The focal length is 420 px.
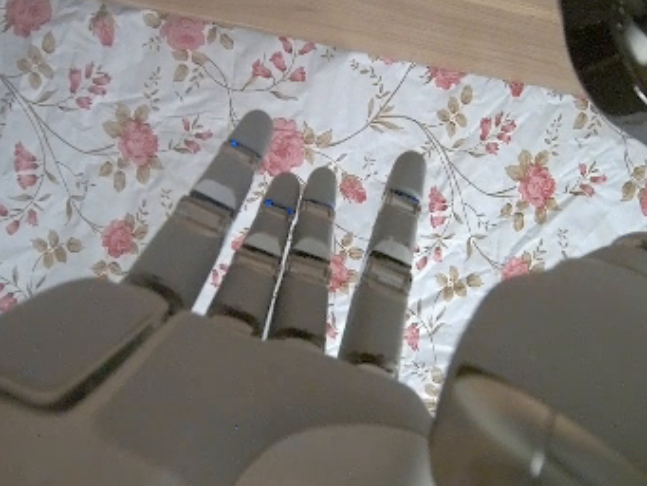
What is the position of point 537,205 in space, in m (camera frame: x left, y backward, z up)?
(-0.322, -0.621, 0.051)

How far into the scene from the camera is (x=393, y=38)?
0.536 m

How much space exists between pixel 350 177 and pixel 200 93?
0.236m

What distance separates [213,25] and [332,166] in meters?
0.242

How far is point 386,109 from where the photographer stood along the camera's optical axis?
60.6 cm

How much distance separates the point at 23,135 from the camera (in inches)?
23.22

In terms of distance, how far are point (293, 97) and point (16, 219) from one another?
1.356ft

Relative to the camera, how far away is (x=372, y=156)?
611 mm

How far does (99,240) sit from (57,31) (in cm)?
26.4

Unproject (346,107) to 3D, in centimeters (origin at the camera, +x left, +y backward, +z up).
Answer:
(-3.3, -60.4, 18.0)

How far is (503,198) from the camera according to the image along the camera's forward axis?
62.0cm

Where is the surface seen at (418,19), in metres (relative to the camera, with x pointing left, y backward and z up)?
(-0.109, -0.480, 0.236)

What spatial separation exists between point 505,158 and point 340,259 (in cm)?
28.0

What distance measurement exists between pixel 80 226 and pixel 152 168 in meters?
0.127

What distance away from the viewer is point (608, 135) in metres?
0.618

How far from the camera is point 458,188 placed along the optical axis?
617 mm

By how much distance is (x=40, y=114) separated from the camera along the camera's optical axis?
590 millimetres

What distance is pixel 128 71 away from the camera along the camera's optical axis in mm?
591
